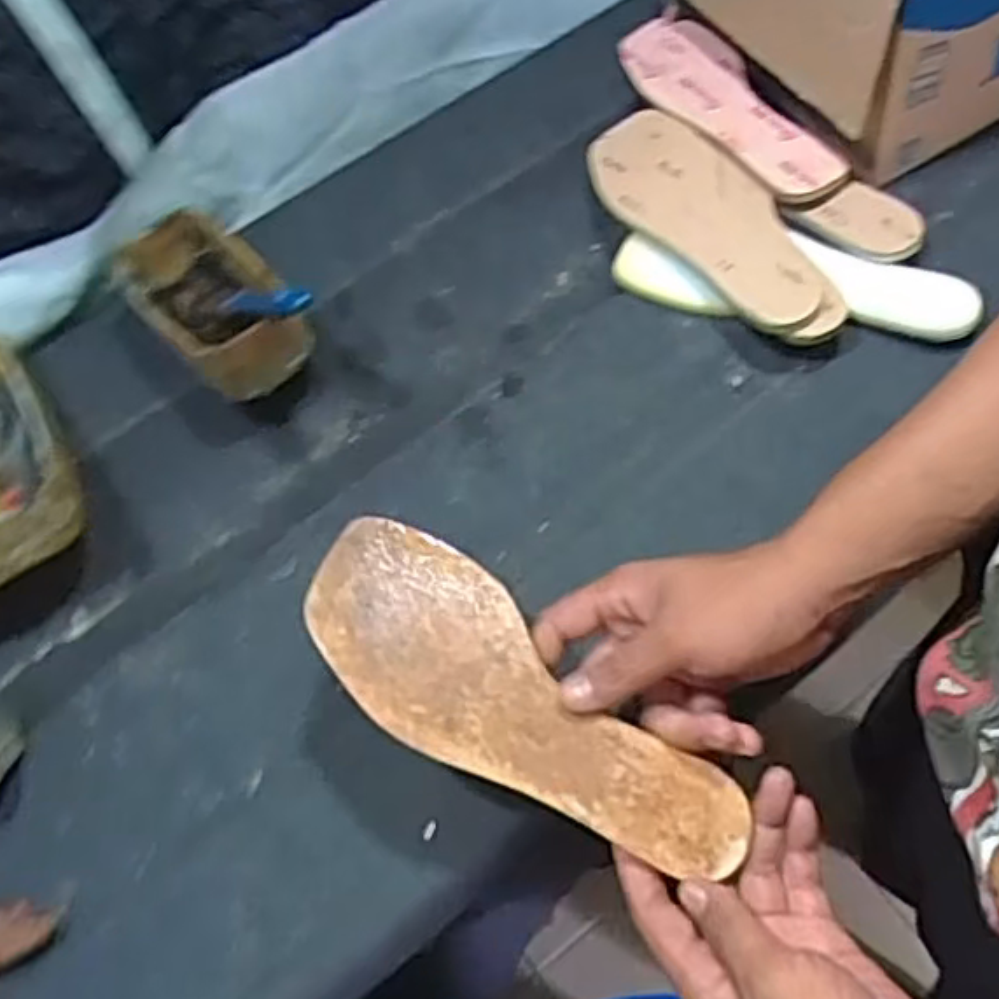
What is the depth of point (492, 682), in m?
0.47
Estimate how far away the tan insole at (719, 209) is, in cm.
71.4
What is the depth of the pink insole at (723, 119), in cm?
77.8
